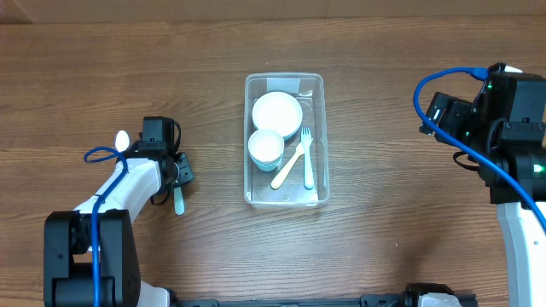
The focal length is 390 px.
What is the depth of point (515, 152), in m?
0.420
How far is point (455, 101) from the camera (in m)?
0.578
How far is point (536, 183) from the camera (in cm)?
40.7
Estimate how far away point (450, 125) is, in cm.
58.6
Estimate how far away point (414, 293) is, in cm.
70.0
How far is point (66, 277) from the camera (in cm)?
44.7
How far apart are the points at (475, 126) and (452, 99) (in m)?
0.065
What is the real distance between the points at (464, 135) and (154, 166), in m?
0.466
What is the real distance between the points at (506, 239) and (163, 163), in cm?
51.1
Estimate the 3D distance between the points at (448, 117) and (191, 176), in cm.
51.5
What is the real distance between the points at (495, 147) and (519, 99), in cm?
6.0
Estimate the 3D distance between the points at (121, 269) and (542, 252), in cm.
45.0
